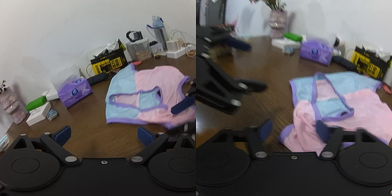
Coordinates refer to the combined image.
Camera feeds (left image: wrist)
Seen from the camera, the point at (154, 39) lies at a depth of 63.0 centimeters.
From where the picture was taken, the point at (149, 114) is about 22.7 centimeters away.
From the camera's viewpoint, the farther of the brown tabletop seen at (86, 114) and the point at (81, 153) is the brown tabletop seen at (86, 114).
